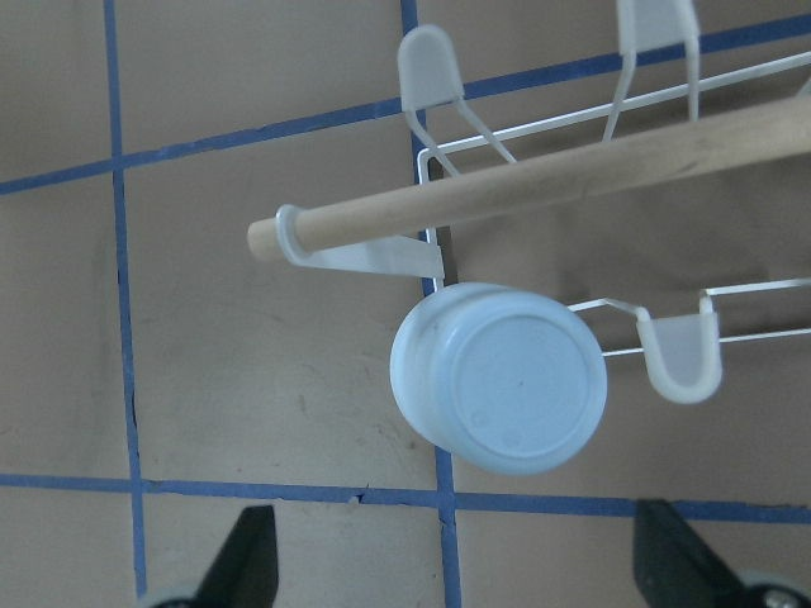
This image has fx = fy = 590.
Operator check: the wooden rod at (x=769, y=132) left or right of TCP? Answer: Right
